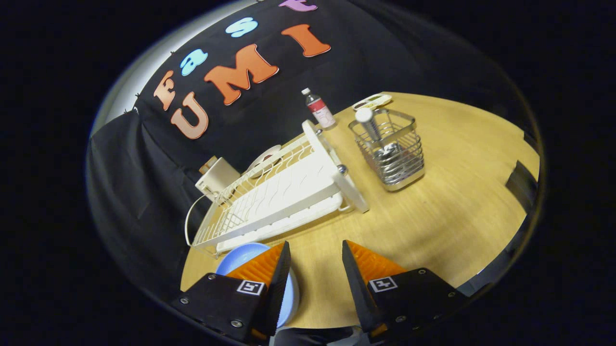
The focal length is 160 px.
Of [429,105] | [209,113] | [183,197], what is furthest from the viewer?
[183,197]

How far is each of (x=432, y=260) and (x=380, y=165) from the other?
0.154 metres

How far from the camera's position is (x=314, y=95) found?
48.1cm

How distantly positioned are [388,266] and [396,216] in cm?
11.8

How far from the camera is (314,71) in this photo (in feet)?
1.917

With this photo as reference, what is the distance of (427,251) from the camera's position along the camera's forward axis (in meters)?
0.128

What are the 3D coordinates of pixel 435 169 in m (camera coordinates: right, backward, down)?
(0.200, -0.198, -0.019)

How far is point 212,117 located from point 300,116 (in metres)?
0.499

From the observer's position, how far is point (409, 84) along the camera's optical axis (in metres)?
0.585

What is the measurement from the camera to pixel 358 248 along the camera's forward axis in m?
0.126

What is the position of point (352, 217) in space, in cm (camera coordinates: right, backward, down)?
(6.2, -23.2, 6.8)

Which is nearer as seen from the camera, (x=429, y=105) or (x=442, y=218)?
(x=442, y=218)

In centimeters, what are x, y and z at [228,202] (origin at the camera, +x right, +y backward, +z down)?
(-30.0, -50.0, 9.3)

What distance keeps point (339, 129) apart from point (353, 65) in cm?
45.8

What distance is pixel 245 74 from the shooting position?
1.838ft

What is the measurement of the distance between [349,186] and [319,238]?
0.399ft

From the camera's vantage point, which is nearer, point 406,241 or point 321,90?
point 406,241

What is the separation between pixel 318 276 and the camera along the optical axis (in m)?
0.181

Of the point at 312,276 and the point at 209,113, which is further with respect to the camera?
the point at 209,113

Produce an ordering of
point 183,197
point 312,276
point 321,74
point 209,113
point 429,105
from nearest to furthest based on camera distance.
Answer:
point 312,276 → point 429,105 → point 321,74 → point 209,113 → point 183,197

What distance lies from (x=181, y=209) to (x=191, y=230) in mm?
170

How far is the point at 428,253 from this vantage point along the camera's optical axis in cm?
12.4

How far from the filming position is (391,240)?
6.58 inches
